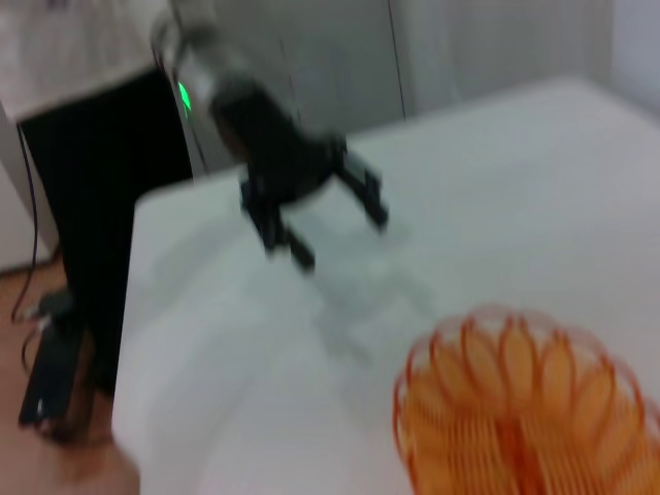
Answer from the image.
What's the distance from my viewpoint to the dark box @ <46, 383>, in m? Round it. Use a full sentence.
The distance from the camera to the dark box @ <46, 383> is 1.50 m.
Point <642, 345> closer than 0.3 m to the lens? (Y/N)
N
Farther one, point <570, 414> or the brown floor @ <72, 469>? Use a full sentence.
Between point <570, 414> and the brown floor @ <72, 469>, the more distant from the lens is the brown floor @ <72, 469>.
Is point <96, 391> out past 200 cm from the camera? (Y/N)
N
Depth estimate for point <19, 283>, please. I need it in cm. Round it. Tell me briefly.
Measured from the camera, point <19, 283> is 201 cm away.
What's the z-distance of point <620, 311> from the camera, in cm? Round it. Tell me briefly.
Point <620, 311> lies at roughly 48 cm from the camera.
